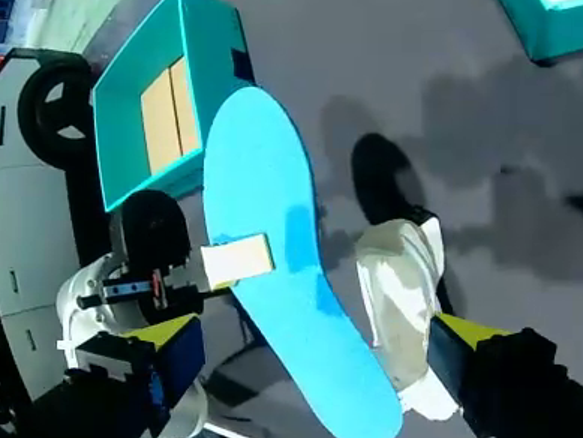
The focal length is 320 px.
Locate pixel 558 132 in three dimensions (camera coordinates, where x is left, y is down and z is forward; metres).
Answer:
(-0.302, -0.096, 0.258)

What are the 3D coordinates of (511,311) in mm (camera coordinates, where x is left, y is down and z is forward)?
(-272, 119, 316)

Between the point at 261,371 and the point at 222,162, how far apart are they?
0.51m

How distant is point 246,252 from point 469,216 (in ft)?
0.94

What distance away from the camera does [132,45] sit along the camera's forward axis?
0.50 meters

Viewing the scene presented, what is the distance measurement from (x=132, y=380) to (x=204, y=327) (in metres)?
0.66

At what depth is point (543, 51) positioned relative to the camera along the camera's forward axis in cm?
22.7

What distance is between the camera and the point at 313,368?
0.578 feet

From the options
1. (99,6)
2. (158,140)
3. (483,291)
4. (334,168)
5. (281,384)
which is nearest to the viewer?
(483,291)

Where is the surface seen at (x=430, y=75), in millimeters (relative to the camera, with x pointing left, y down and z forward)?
(-170, -177, 338)

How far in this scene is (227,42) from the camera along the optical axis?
1.489 ft

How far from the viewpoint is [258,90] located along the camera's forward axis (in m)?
0.20

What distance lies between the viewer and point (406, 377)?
0.26 meters

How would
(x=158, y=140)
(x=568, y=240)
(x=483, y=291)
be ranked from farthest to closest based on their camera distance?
(x=158, y=140)
(x=483, y=291)
(x=568, y=240)

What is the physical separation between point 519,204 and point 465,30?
224 mm

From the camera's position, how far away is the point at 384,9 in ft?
1.16

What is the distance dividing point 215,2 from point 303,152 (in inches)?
17.67

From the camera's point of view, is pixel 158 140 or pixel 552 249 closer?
pixel 552 249

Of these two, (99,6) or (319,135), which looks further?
(99,6)

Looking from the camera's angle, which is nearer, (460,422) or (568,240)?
(568,240)

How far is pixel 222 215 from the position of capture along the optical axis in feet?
0.69

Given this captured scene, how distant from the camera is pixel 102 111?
0.61 m

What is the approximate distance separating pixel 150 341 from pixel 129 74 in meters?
0.70
